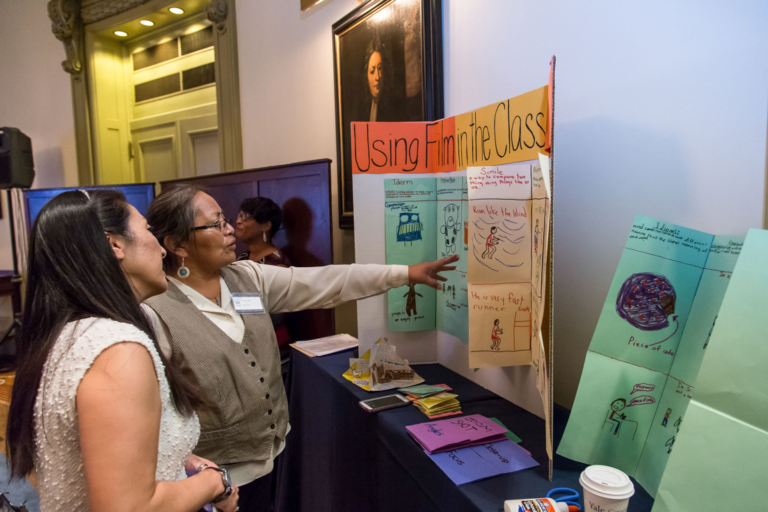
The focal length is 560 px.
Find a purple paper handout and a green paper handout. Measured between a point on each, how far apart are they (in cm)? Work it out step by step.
Purple paper handout: pixel (483, 461), depth ≈ 116.5 cm
Green paper handout: pixel (650, 347), depth ≈ 104.6 cm
Gap in the image plane ≈ 39.0 cm
Depth gap = 116.5 - 104.6 = 11.9 cm
Straight-line distance = √(gap in the image plane² + depth gap²) = √(39.0² + 11.9²) = 40.8 cm
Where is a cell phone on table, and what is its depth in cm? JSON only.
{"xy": [384, 402], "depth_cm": 148.2}
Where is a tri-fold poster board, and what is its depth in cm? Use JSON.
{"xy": [471, 222], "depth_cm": 138.7}
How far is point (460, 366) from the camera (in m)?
1.67
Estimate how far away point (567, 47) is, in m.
1.31
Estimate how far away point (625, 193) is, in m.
1.23
